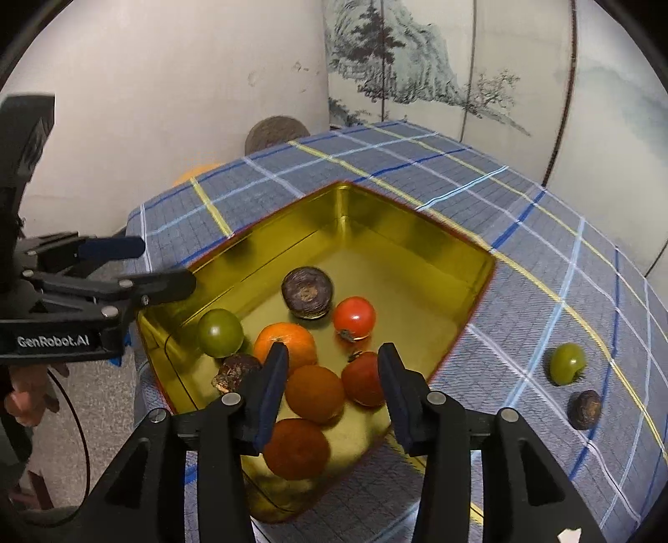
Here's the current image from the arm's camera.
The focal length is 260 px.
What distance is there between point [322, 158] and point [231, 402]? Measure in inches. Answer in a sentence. That's roughly 16.8 inches.
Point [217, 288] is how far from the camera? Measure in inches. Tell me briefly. Roughly 8.3 inches from the viewpoint.
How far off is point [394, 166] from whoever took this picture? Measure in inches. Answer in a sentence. Its depth is about 15.2 inches.
